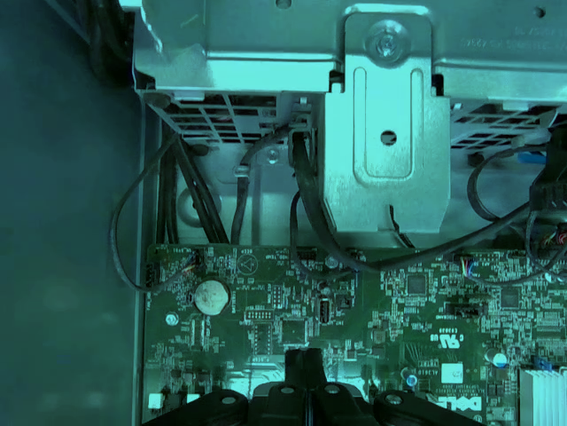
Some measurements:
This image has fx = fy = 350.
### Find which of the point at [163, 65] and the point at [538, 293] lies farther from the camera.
The point at [538, 293]

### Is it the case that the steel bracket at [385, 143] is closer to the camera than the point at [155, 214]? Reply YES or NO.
YES

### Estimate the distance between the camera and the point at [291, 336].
212 mm

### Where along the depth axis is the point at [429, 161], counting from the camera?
133 mm

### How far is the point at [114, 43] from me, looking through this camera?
132 mm

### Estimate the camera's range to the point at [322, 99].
138 mm

